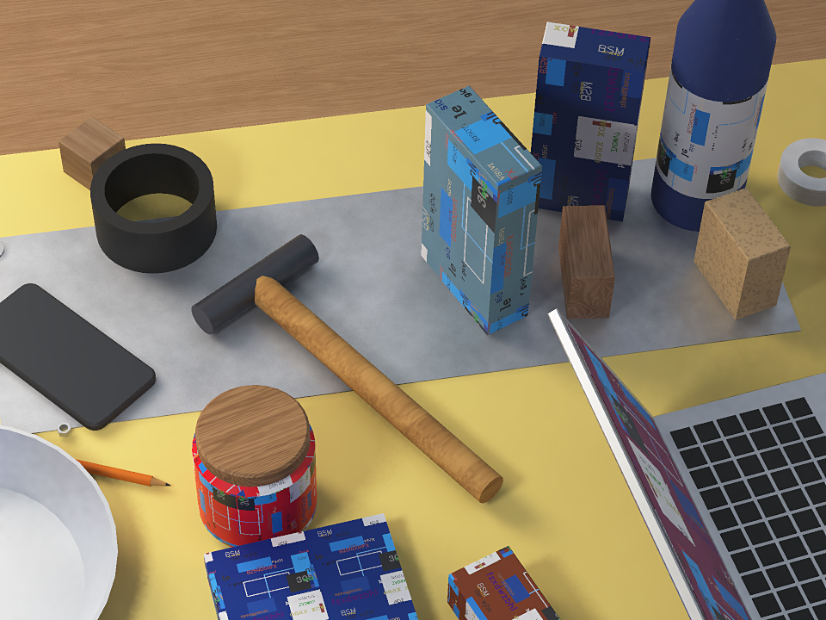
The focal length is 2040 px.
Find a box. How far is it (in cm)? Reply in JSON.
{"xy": [741, 253], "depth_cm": 157.5}
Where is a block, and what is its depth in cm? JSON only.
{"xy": [586, 262], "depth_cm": 159.1}
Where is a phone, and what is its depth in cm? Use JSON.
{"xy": [69, 358], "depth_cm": 157.8}
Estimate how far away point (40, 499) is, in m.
1.50
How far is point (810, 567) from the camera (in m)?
1.47
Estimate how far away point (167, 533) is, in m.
1.49
